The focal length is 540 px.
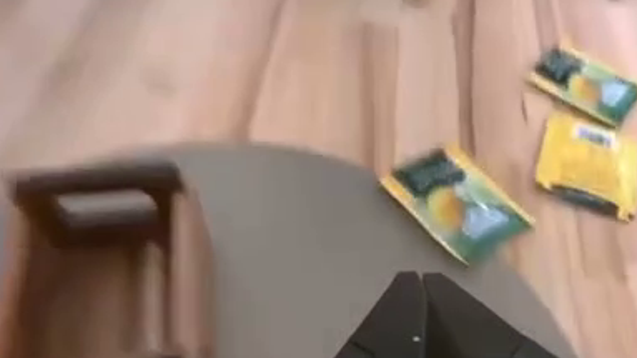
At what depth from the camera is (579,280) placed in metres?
0.288

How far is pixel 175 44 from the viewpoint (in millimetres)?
397

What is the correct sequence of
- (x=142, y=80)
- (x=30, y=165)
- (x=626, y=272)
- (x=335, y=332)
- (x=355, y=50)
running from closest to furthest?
1. (x=335, y=332)
2. (x=626, y=272)
3. (x=30, y=165)
4. (x=142, y=80)
5. (x=355, y=50)

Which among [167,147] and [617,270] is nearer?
[617,270]

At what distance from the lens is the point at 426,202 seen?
12.21 inches

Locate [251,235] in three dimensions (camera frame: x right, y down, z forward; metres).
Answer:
(-0.035, 0.031, 0.298)

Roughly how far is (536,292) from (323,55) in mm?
221

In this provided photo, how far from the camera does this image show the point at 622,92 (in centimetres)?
38.1

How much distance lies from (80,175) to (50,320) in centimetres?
7.3

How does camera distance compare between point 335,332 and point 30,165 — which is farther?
point 30,165

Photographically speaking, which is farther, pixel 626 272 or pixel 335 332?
pixel 626 272

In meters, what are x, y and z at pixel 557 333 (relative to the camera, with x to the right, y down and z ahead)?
(0.125, 0.081, 0.267)

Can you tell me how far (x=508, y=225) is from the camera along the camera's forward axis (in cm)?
30.4

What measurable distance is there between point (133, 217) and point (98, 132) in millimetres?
103

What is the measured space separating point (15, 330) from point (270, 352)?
106 mm

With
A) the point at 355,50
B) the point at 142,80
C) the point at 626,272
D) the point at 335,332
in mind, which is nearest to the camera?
the point at 335,332

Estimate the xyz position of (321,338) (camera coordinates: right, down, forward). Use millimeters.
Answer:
(2, 79, 263)

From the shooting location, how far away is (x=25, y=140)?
1.107 feet

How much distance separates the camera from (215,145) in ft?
1.105

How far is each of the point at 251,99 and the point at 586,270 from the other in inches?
9.23

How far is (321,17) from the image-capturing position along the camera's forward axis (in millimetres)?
425

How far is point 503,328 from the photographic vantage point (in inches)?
2.99

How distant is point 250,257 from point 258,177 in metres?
0.054
